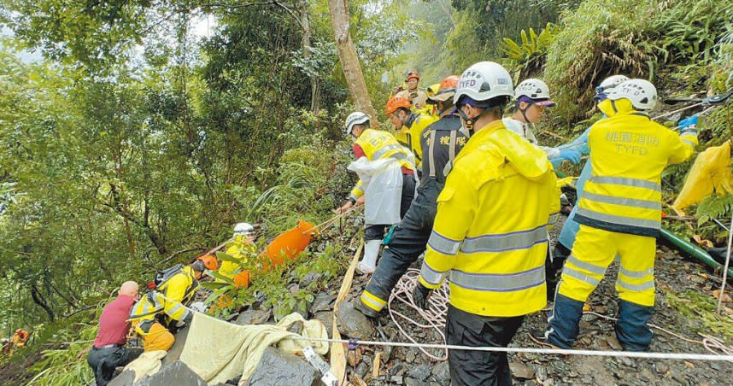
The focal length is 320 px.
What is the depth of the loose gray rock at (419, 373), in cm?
231.8
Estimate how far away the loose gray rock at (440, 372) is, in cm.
229.1
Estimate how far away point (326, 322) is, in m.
2.873
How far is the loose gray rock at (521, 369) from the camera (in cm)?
225.4
